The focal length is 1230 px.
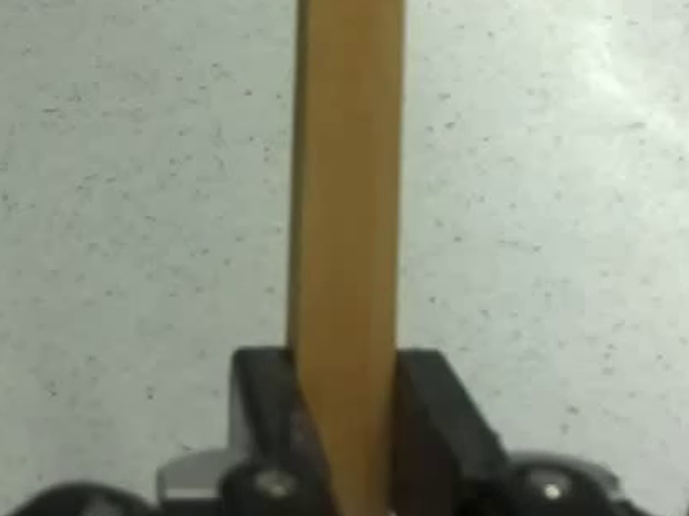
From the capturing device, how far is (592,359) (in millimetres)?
322

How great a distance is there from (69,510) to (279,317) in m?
0.22

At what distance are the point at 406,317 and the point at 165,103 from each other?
0.10 metres

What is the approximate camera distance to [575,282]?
332 mm

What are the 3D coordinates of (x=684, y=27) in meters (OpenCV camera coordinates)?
(0.091, -0.063, 0.363)

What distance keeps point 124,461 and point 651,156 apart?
16.1 cm

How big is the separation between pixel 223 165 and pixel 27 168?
0.06 metres

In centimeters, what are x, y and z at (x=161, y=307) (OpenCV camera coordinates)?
(-5.1, 1.4, 34.0)

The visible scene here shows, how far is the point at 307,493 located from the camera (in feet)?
0.42

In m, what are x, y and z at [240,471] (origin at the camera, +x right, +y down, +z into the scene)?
(-0.011, 0.023, 0.131)

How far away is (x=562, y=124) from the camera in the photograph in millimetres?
354

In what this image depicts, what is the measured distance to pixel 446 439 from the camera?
0.476ft

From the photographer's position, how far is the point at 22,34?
39.1 cm

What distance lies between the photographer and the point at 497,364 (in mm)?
324

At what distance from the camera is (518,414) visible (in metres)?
0.32

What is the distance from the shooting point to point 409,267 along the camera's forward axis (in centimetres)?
33.9
